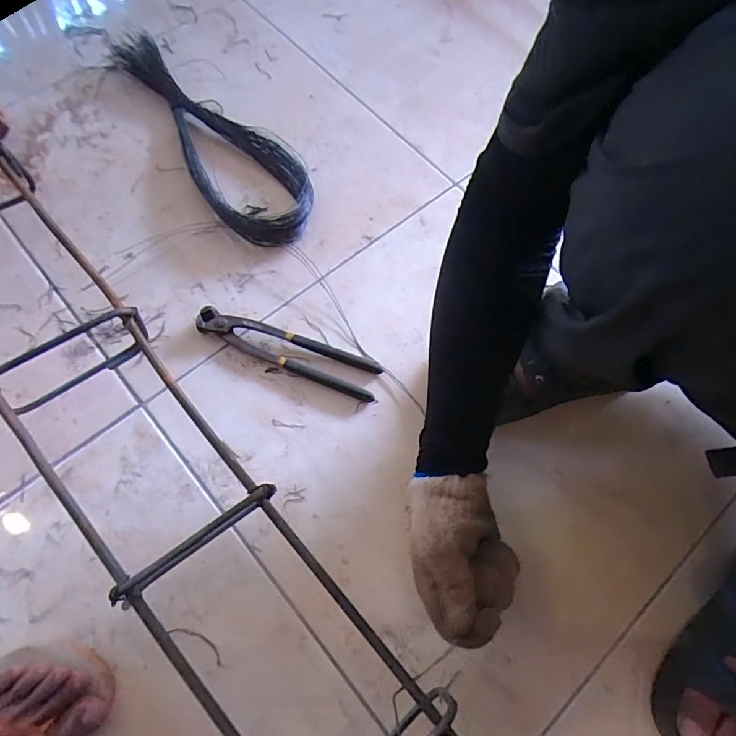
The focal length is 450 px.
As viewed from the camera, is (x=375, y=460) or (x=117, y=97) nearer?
(x=375, y=460)

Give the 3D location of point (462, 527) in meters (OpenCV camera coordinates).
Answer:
(0.077, 0.130, 0.367)

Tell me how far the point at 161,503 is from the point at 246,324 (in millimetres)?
214

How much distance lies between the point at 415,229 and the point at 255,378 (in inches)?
11.46

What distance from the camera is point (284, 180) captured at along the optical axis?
59.8 cm

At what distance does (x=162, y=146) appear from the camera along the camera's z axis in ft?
1.96

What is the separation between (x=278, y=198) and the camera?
0.60m

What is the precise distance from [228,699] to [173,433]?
25.8 cm

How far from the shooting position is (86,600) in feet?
1.35

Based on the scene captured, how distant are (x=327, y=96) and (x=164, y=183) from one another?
0.27 meters

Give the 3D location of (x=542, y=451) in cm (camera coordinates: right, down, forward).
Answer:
(18.7, 9.1, 49.4)

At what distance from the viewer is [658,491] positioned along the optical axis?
49.3 centimetres

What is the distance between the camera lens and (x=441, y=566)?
35.7 centimetres

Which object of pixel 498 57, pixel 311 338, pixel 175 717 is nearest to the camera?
pixel 175 717

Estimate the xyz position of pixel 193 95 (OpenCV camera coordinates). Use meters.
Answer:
(-0.242, -0.377, 0.633)

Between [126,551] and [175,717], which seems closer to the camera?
[175,717]

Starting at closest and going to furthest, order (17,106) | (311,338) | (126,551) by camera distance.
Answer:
(126,551), (311,338), (17,106)

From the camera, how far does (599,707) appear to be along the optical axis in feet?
1.36

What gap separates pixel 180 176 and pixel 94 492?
407 millimetres

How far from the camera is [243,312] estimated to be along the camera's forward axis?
54.1 centimetres

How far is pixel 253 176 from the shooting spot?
59.5 centimetres

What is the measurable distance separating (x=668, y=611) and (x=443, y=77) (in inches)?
29.79

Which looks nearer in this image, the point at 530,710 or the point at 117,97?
the point at 530,710
